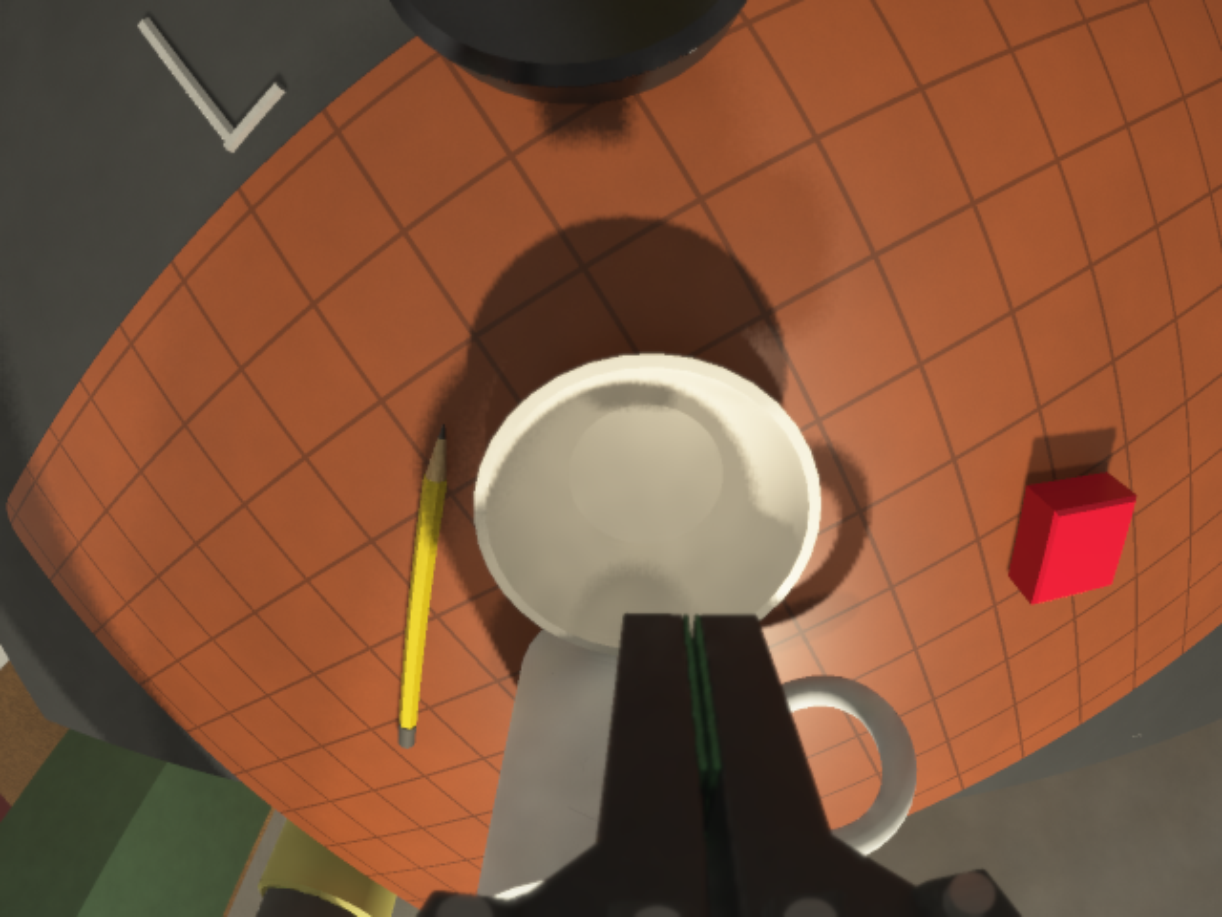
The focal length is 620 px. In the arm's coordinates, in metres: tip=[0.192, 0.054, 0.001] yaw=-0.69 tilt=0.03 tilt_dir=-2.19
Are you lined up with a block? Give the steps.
Block: at (1070, 535)
Spot straight below the gripper: (659, 435)
Gap right in the picture: about 0.134 m
Gap up in the picture: about -0.022 m
Picture right, in the arm's axes = (cos(yaw), sin(yaw)) = (cos(-0.69), sin(-0.69)) = (0.771, -0.637)
Picture up, in the arm's axes = (-sin(yaw), cos(yaw)) = (0.637, 0.771)
Move = gap right * picture right + gap up * picture up = 0.134 * (0.771, -0.637) + (-0.022) * (0.637, 0.771) = (0.089, -0.102) m
Goal = tip + move = (0.192, 0.054) + (0.089, -0.102) = (0.281, -0.048) m
Length of the move = sqrt(0.089^2 + (-0.102)^2) = 0.135 m
Lined up (within 0.02 m)? 0.135 >= 0.02, so no
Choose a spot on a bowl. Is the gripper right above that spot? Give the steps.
Bowl: at (646, 497)
Spot straight below the gripper: (659, 435)
Gap right in the picture: about -0.003 m
Gap up in the picture: about -0.018 m
Picture right, in the arm's axes = (cos(yaw), sin(yaw)) = (cos(-0.69), sin(-0.69)) = (0.771, -0.637)
Picture up, in the arm's axes = (-sin(yaw), cos(yaw)) = (0.637, 0.771)
Move = gap right * picture right + gap up * picture up = -0.003 * (0.771, -0.637) + (-0.018) * (0.637, 0.771) = (-0.014, -0.012) m
Goal = tip + move = (0.192, 0.054) + (-0.014, -0.012) = (0.178, 0.042) m
Length of the move = sqrt((-0.014)^2 + (-0.012)^2) = 0.018 m
Lined up (within 0.02 m)? 0.018 < 0.02, so yes
